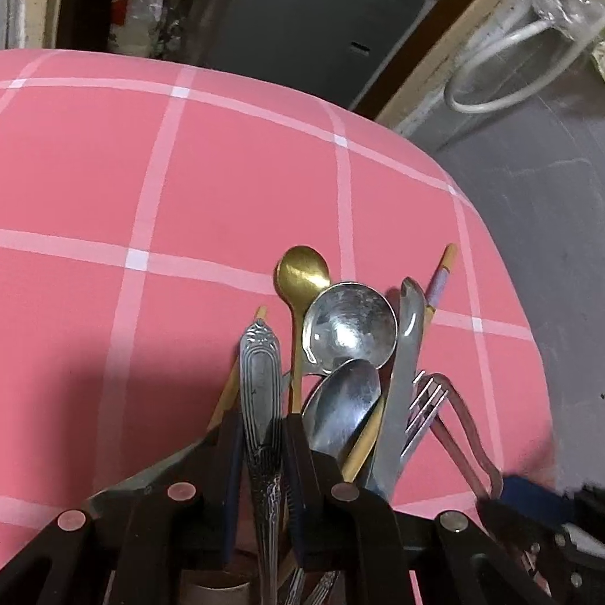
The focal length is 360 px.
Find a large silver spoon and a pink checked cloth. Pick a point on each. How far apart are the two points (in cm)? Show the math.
Large silver spoon: at (352, 323), depth: about 15.2 cm
Pink checked cloth: at (63, 188), depth: about 13.6 cm
Offset in the image plane: about 14.3 cm
Depth offset = 15.2 - 13.6 = 1.6 cm
Straight-line distance = sqrt(offset in the image plane^2 + depth offset^2) = sqrt(14.3^2 + 1.6^2) = 14.4 cm
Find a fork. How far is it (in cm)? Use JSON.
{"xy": [413, 441], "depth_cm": 15.5}
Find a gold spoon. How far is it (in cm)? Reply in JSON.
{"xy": [301, 270], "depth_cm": 15.7}
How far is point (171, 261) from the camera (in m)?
0.147
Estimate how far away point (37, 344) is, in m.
0.116
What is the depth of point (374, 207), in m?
0.195
